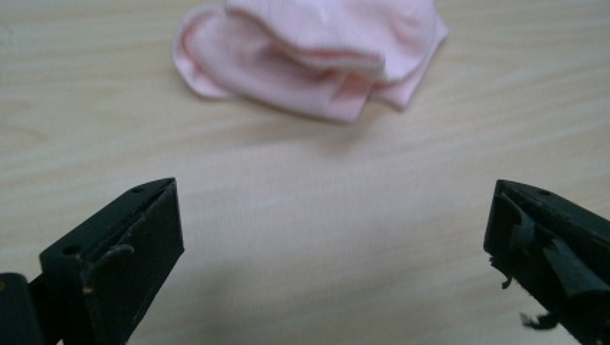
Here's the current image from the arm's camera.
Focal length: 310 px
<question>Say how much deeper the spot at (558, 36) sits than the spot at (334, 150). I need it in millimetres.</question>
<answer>46 mm</answer>
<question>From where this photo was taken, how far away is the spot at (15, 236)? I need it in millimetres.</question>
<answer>119 mm</answer>
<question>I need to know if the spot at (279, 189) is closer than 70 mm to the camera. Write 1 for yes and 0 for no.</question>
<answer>0</answer>
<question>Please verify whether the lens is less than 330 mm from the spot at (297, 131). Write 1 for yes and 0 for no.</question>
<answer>1</answer>
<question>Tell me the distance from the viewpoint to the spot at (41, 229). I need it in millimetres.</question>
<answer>120 mm</answer>
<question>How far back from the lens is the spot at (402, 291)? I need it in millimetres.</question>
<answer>115 mm</answer>
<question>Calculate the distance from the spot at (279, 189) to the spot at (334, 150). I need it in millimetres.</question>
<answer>31 mm</answer>
